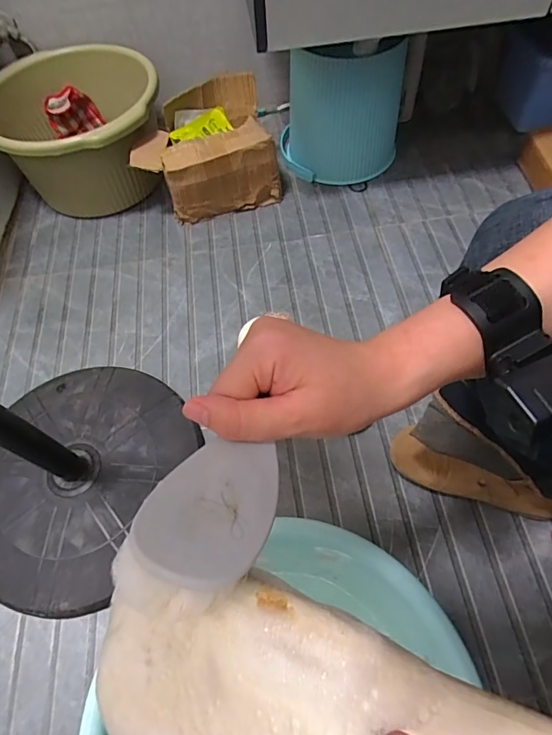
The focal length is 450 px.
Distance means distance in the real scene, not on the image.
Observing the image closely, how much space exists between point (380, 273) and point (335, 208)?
200 mm

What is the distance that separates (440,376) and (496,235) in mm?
167

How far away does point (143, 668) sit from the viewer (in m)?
0.161

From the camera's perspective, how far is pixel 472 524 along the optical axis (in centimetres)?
65.0

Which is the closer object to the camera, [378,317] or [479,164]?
[378,317]

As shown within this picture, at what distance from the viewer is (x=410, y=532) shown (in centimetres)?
64.8

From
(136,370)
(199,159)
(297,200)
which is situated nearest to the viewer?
(136,370)

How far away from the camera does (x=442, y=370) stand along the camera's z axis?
9.40 inches

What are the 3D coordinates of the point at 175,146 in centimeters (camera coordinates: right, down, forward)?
(-19.8, -43.8, 87.1)

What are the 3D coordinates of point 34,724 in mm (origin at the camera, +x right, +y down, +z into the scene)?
(-300, 443, 556)

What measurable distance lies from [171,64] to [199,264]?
550 millimetres

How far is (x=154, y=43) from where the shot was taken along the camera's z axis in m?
1.017

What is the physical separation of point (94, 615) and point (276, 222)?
31.07 inches

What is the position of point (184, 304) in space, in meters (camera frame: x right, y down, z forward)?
(-0.180, -0.125, 0.874)

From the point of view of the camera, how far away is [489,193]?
0.980 meters

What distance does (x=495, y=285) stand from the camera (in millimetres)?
246

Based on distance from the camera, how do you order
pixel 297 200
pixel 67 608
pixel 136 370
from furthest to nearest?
1. pixel 297 200
2. pixel 136 370
3. pixel 67 608

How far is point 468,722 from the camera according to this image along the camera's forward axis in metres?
0.166

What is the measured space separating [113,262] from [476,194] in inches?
31.54

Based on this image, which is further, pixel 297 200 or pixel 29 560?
pixel 297 200

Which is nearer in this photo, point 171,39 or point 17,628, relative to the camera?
point 17,628

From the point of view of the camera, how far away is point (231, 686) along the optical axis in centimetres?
15.8

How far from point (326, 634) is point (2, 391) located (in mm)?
802
